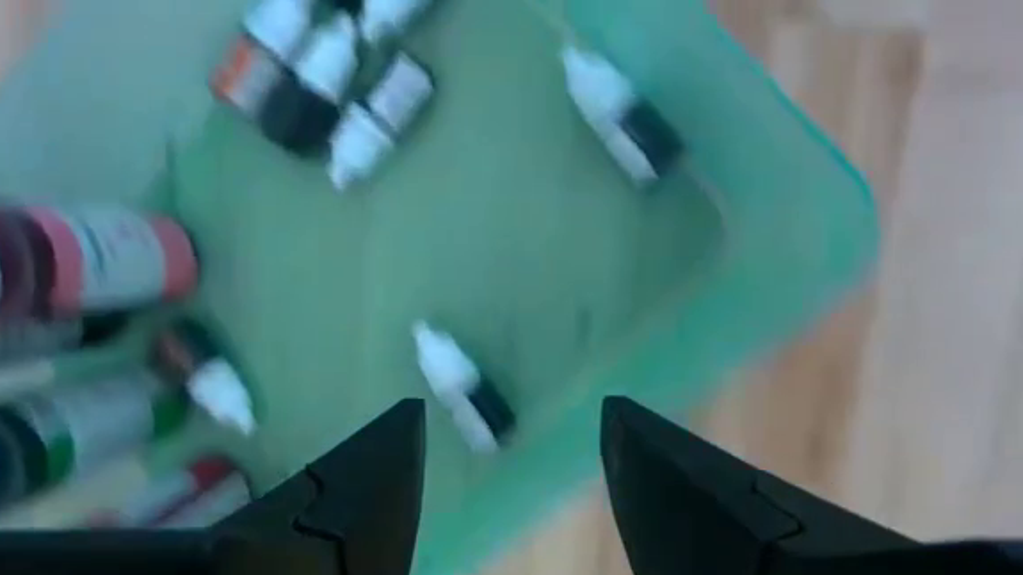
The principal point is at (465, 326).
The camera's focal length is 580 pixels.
<question>Compute the position of the white-capped bottle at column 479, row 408 relative to the camera in centimetres. Axis convention: x right, y down, z forward.</question>
<answer>(0.5, 2.8, 19.5)</answer>
